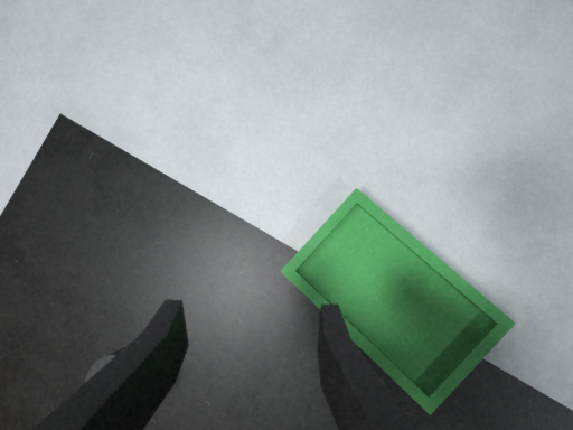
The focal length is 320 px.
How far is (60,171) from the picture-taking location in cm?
27.0

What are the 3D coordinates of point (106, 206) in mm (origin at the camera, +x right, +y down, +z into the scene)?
(-144, -7, 261)

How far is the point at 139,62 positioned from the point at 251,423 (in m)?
0.294

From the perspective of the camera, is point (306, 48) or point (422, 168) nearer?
point (422, 168)

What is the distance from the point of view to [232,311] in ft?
0.779

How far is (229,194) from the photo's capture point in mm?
248

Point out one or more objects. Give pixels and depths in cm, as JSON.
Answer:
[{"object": "tray", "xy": [397, 300], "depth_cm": 21.9}]

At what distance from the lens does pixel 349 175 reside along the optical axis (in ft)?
0.776

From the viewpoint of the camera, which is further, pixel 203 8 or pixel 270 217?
pixel 203 8

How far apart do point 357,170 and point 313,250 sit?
6.6cm

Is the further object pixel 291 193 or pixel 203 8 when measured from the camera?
pixel 203 8

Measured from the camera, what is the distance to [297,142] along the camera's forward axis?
24.5cm

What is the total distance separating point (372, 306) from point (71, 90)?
11.86 inches

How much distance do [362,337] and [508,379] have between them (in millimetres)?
96

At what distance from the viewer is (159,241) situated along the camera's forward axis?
0.251 meters

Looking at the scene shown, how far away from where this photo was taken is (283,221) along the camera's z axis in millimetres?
240

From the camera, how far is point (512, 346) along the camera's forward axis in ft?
0.689

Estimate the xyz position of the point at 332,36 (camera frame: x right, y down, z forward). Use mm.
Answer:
(36, -137, 249)
